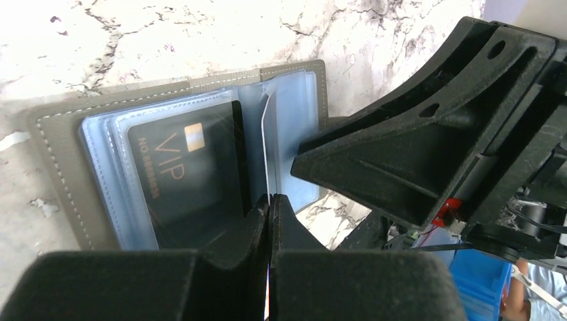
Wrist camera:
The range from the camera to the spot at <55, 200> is 10.6 centimetres.
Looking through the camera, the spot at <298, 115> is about 18.1 centimetres away.
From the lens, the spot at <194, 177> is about 13.5 centimetres away.
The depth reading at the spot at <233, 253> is 7.4 centimetres.
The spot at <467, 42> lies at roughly 14.6 centimetres from the camera.
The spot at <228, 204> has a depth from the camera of 15.3 centimetres.
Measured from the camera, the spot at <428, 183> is 14.7 centimetres away.
